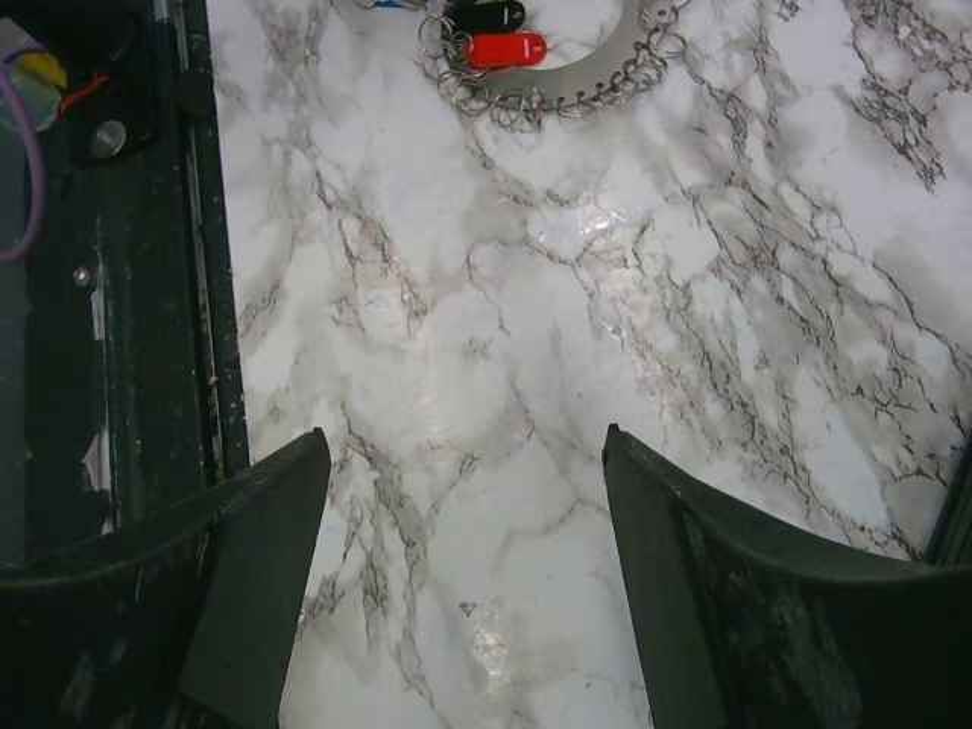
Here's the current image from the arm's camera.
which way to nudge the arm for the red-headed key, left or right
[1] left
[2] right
2
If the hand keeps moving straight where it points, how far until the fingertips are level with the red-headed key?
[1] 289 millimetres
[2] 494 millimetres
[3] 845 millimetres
1
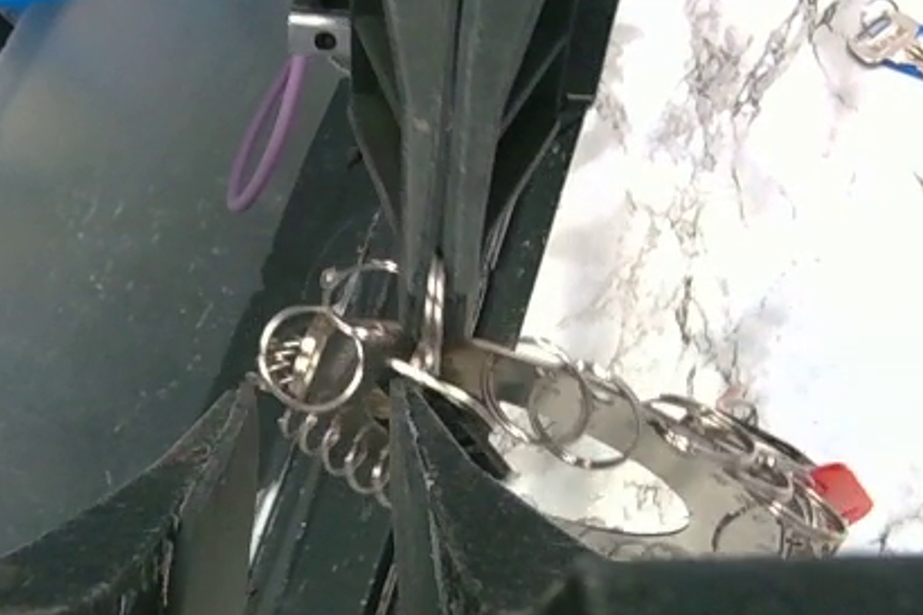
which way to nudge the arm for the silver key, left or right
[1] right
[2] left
1
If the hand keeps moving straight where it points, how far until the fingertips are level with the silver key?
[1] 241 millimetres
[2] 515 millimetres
1
